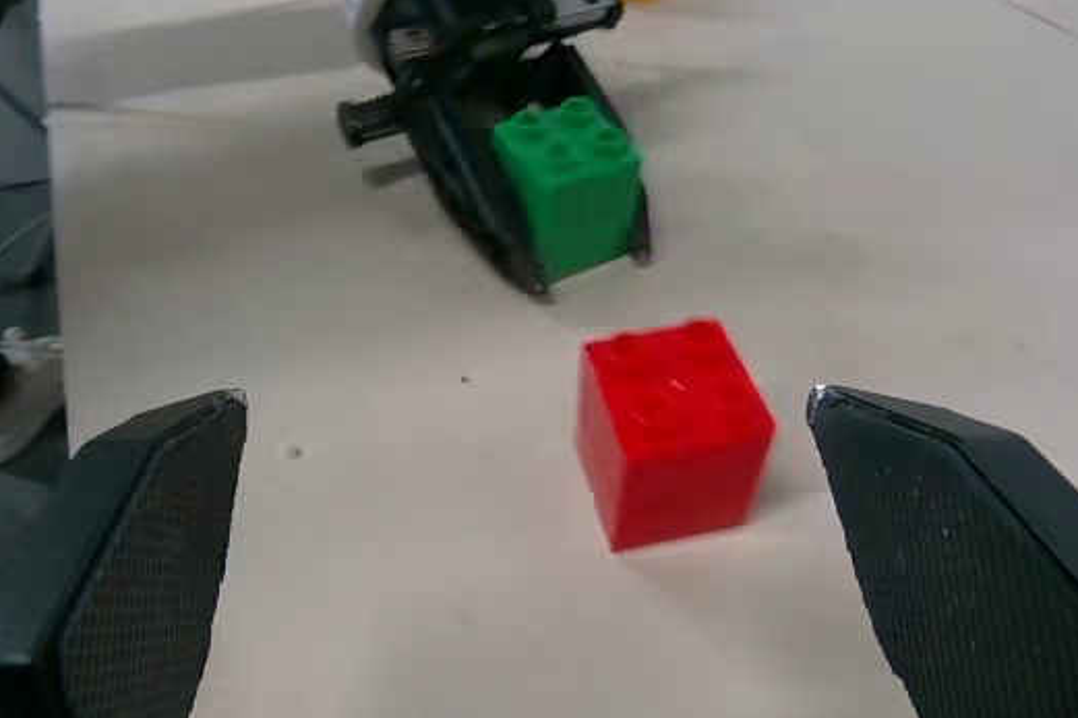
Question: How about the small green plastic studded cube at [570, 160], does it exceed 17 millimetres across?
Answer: Yes

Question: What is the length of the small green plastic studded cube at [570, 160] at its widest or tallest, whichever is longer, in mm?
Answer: 46 millimetres

